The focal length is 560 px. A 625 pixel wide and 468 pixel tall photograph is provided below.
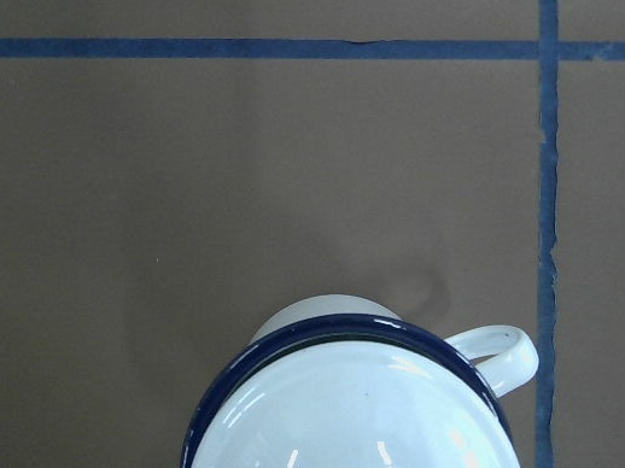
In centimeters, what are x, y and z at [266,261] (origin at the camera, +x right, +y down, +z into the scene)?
(-2.4, 1.4, 28.5)

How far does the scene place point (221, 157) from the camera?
28.6 centimetres

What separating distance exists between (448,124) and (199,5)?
139mm

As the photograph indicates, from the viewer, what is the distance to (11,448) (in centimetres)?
28.4

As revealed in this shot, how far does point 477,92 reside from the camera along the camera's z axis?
28.5cm

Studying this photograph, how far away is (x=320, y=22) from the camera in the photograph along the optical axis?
28.6 cm

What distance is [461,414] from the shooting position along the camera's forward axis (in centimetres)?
15.6

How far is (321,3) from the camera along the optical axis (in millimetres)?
287

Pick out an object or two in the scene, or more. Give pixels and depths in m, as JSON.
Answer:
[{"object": "round white lid", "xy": [356, 440], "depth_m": 0.150}]

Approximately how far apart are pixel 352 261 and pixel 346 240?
0.43 inches

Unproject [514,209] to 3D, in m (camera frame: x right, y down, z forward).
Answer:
(0.102, -0.013, 0.284)

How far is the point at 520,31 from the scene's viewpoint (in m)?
0.28

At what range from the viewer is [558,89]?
285mm

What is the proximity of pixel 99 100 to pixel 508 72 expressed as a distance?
0.680 feet

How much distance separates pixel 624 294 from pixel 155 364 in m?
0.24
